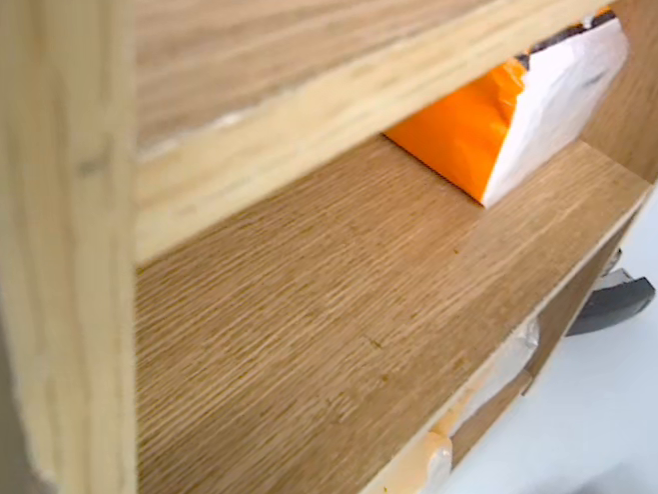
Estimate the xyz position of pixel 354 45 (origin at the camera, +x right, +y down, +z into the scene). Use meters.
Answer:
(0.003, -0.022, 0.076)

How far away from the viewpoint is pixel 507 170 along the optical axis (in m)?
0.296

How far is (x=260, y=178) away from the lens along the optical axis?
2.84 inches

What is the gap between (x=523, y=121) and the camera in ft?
0.908

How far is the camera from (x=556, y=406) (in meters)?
0.457

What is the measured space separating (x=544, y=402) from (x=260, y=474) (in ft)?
0.994

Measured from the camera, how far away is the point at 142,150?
0.197 feet

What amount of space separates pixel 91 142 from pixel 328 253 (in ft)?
0.709

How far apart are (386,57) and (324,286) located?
183mm

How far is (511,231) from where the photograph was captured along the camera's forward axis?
297 mm

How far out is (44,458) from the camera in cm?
7.0

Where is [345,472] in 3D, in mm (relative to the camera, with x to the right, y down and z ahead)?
(5, 64, 210)

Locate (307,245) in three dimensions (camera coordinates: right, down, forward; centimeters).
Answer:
(-0.9, -0.1, 27.1)

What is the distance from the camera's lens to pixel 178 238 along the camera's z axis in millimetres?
68

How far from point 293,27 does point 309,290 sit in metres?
0.184

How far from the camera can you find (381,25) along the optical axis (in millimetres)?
80

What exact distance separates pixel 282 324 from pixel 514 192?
0.137 meters
